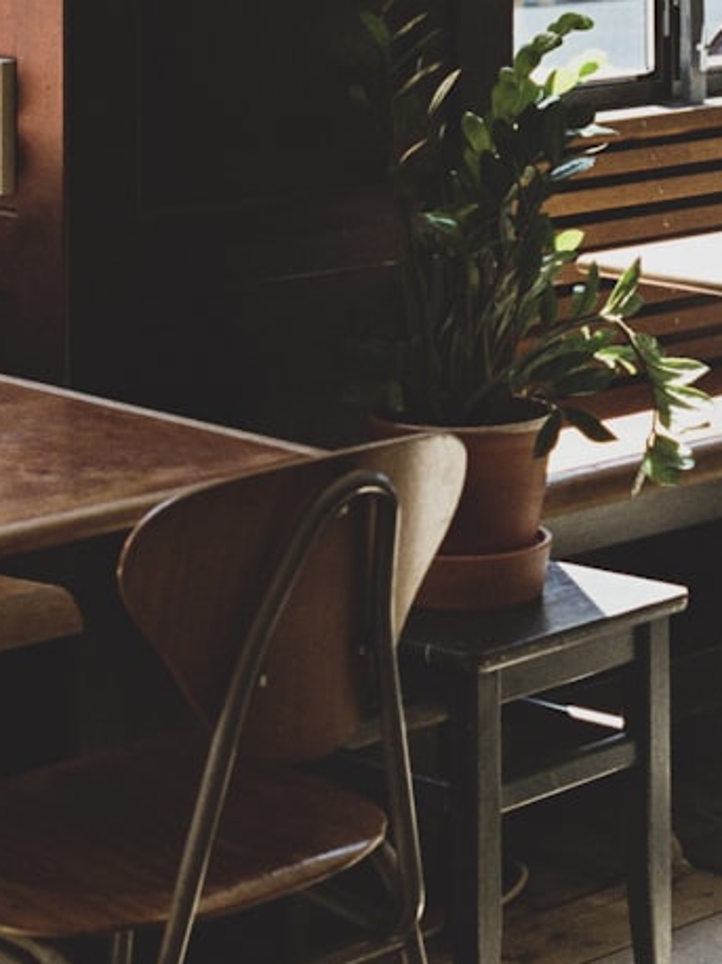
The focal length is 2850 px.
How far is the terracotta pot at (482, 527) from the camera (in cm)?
378.3
